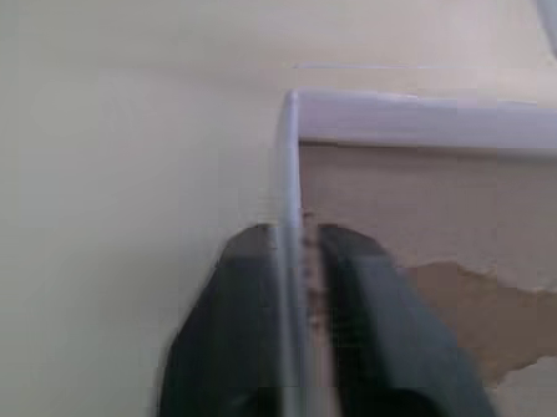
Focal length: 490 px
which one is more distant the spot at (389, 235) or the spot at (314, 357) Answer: That's the spot at (389, 235).
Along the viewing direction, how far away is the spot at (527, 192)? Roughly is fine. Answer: About 13 cm from the camera.
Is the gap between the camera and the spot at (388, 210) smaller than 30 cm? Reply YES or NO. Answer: YES
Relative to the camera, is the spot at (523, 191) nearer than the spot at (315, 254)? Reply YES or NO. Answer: NO
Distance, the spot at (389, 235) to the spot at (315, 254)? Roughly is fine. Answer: That's roughly 4 cm.
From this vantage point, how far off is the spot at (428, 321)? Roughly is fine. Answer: Roughly 7 cm from the viewpoint.
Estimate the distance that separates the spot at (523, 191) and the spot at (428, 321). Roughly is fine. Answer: The distance is about 8 cm.
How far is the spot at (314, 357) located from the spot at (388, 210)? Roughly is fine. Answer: It comes to 5 cm.
